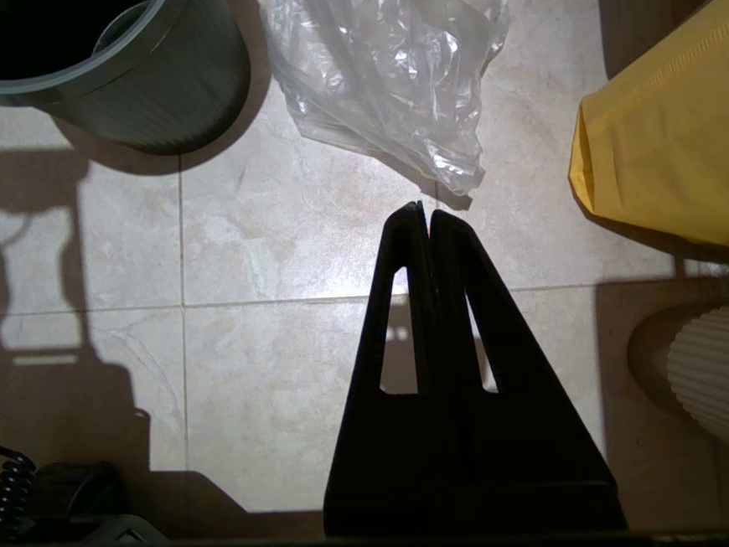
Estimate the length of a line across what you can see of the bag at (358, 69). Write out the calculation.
Real size ≈ 22.7 cm
Endpoints: (273, 69), (483, 69)
Size in pixels = 483 - 273 = 210 px
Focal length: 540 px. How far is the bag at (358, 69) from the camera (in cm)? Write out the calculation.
Depth = focal length · real size / size in pixels = 540 · 22.7 / 210 = 58.4 cm
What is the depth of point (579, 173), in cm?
61.6
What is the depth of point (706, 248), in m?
0.632
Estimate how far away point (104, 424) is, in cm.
61.8
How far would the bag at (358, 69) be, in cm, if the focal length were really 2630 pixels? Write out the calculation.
Depth = focal length · real size / size in pixels = 2630 · 22.7 / 210 = 284.3 cm
